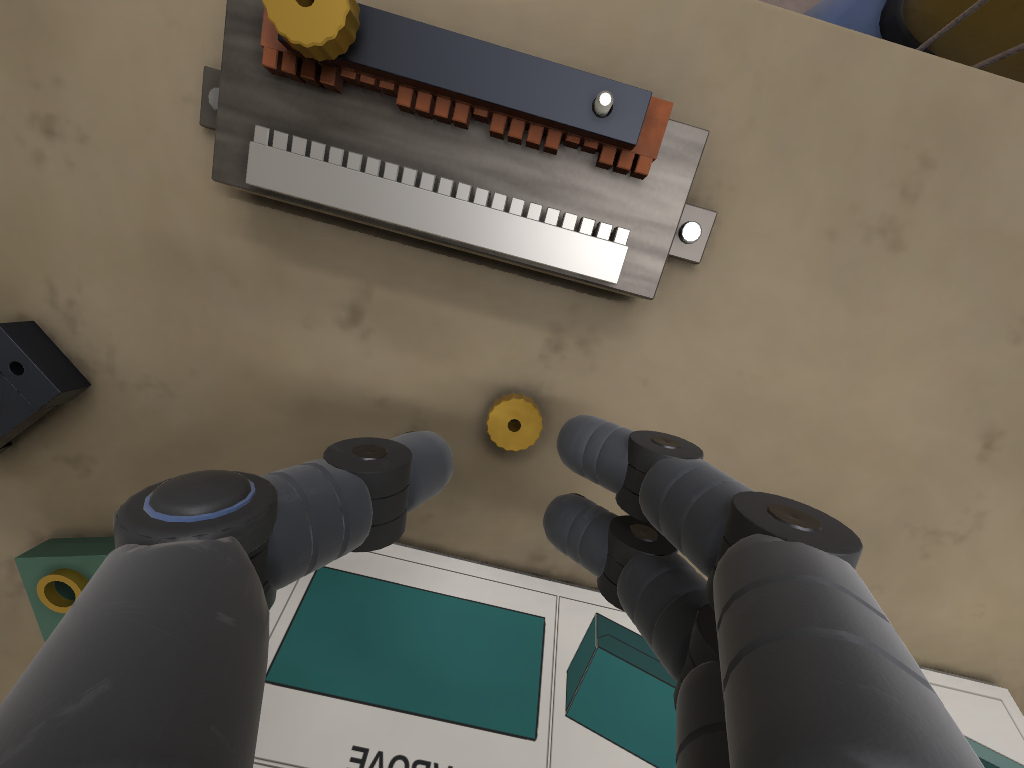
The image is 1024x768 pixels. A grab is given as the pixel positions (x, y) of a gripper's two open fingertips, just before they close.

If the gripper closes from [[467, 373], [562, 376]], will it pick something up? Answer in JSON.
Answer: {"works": false, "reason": "slips"}

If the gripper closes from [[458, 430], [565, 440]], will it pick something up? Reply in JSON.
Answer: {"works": true}

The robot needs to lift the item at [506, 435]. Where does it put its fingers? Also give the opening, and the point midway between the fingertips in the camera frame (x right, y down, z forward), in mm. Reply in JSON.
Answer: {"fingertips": [[467, 416], [560, 419]], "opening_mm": 48, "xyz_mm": [1, 18, 219]}

